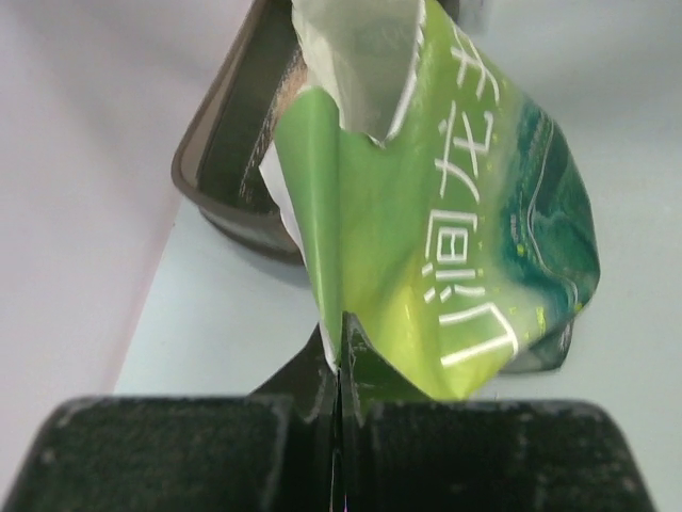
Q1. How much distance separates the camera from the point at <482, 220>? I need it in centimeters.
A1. about 20.9 cm

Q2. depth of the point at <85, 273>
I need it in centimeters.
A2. about 57.5 cm

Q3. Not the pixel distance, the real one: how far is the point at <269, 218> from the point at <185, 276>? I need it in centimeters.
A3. about 28.7 cm

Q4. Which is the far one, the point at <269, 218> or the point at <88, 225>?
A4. the point at <88, 225>

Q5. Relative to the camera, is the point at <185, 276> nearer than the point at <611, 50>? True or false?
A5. false

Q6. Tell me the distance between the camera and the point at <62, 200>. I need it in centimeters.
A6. about 52.8 cm

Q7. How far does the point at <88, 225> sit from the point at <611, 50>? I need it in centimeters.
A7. about 62.3 cm

